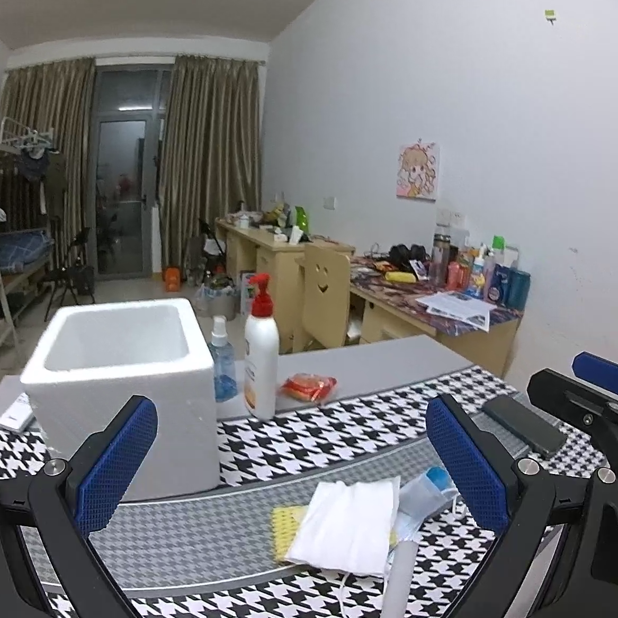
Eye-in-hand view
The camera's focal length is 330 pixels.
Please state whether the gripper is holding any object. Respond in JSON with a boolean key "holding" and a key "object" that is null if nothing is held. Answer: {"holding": false, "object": null}
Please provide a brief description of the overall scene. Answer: The photo shows a room that resembles a dormitory, with cluttered desks along a pale wall and long curtains on either side of a glass door at the far end. In the foreground, a table with a black-and-white patterned covering holds a white foam container, bottles and several small items. Parts of a black gripper with blue pads are visible at the lower edges of the view.
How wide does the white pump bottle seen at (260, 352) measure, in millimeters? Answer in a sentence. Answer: To grasp the white pump bottle seen at (260, 352), the gripper must open about 44 mm.
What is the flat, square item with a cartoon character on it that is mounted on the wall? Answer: A cartoon picture
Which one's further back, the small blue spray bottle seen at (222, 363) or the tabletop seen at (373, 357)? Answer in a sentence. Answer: Of the pair the small blue spray bottle seen at (222, 363) and the tabletop seen at (373, 357), the one farther out is the tabletop.
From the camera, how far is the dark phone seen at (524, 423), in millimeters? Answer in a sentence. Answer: Along the camera's viewing axis, the dark phone seen at (524, 423) is 393 mm out.
